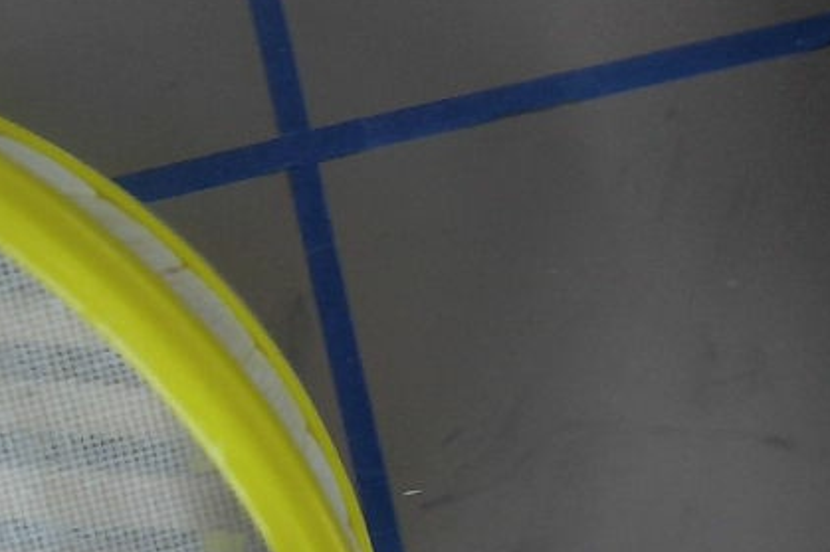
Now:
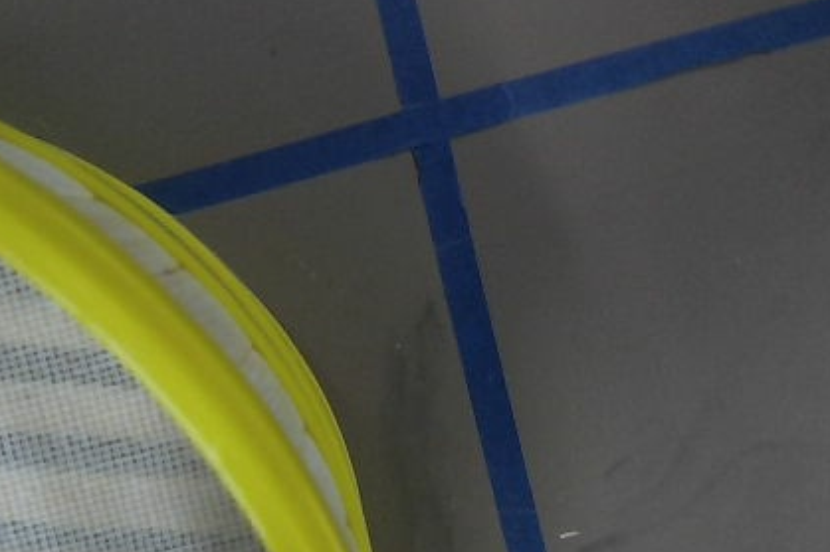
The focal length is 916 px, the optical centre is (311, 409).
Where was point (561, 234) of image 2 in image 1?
[409, 244]
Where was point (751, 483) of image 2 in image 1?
[562, 453]
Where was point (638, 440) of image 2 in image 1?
[470, 415]
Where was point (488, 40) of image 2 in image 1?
[352, 82]
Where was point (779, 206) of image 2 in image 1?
[587, 226]
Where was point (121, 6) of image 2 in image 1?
[48, 43]
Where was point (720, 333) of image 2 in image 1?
[538, 329]
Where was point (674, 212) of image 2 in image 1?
[502, 229]
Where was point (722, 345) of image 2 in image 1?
[539, 339]
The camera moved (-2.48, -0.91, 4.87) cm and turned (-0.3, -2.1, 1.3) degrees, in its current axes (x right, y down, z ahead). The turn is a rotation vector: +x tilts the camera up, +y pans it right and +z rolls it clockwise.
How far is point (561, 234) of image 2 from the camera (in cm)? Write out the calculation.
In image 1: (409, 244)
Lens distortion: small
Without the rotation = (409, 244) rotated by (0.3, 2.1, -1.3) degrees = (439, 236)
Shift in x = 439 − 561 = -122 px
Pixels from centre = 439 − 311 = 128 px
Depth = (focal length × move right − pixels from centre × move ahead) ÷ shift = (916 × (-2.48) − 128 × 4.87) ÷ (-122) = (-2271.68 − 623.36) ÷ (-122) = -2895.04 ÷ (-122) = 23.7 cm
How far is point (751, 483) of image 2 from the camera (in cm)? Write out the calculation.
In image 1: (562, 453)
Lens distortion: small
Without the rotation = (562, 453) rotated by (0.3, 2.1, -1.3) degrees = (599, 442)
Shift in x = 599 − 751 = -152 px
Pixels from centre = 599 − 311 = 288 px
Depth = (focal length × move right − pixels from centre × move ahead) ÷ shift = (916 × (-2.48) − 288 × 4.87) ÷ (-152) = (-2271.68 − 1402.56) ÷ (-152) = -3674.24 ÷ (-152) = 24.2 cm
